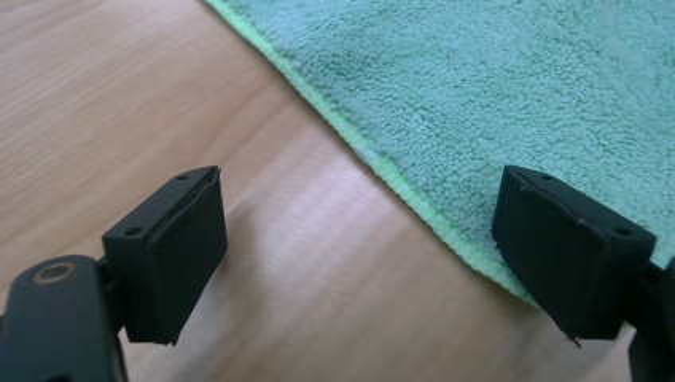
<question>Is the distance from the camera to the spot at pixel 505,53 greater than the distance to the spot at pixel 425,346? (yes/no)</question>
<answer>yes</answer>
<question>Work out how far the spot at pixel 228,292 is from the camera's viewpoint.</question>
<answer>That's 10.0 cm.</answer>
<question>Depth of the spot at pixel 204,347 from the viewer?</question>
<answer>Roughly 9.5 cm from the viewpoint.</answer>
